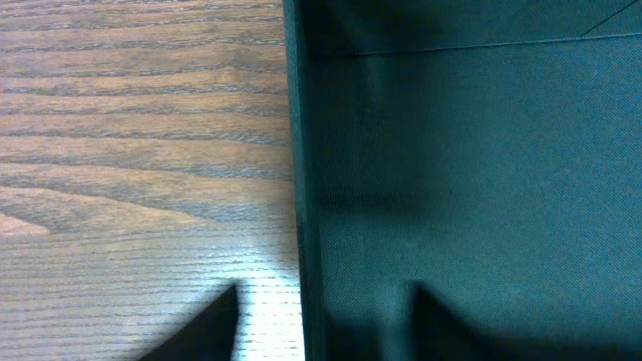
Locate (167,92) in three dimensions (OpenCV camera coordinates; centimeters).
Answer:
(-7.2, -4.1, 15.0)

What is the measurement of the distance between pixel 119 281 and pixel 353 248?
0.358ft

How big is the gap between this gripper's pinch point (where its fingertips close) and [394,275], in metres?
0.059

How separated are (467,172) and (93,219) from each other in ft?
0.564

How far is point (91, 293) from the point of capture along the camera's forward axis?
5.90 inches

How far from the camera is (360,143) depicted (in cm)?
14.4

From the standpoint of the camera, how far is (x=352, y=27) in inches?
4.67

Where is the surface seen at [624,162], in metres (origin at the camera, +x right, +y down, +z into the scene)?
(0.132, -0.008, 0.141)

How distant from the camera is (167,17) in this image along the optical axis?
151 mm

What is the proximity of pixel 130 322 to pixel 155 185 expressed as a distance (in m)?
0.065

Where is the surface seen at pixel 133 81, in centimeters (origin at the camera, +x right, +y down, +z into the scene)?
(-8.8, -4.6, 15.1)

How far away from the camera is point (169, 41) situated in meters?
0.150

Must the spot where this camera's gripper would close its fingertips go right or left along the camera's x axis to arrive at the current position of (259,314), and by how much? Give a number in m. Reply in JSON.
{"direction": "left", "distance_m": 0.028}

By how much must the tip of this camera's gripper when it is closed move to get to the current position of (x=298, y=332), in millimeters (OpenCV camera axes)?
(-10, 35, 52)

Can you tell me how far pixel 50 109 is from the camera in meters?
0.152

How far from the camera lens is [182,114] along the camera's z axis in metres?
0.150

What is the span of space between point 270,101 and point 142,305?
0.363ft

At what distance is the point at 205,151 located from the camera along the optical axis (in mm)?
149

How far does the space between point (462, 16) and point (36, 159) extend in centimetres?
19.5

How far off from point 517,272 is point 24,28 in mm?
253

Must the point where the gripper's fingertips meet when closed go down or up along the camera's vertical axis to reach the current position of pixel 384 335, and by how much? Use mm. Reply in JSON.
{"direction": "down", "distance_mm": 35}

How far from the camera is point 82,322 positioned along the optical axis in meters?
0.150
